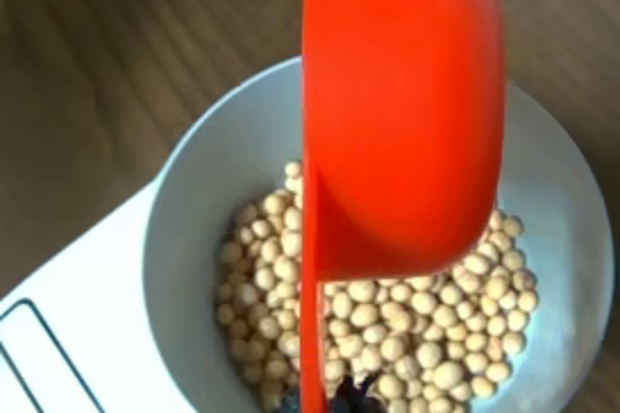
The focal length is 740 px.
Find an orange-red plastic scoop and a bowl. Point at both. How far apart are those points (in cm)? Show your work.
Orange-red plastic scoop: at (400, 12), depth ≈ 9.8 cm
Bowl: at (235, 150), depth ≈ 22.0 cm
Gap in the image plane ≈ 3.5 cm
Depth gap = 22.0 − 9.8 = 12.2 cm
Distance = √(gap in the image plane² + depth gap²) = √(3.5² + 12.2²) = 12.7 cm
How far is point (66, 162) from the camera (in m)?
0.309
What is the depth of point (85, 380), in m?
0.247
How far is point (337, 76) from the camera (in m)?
0.095
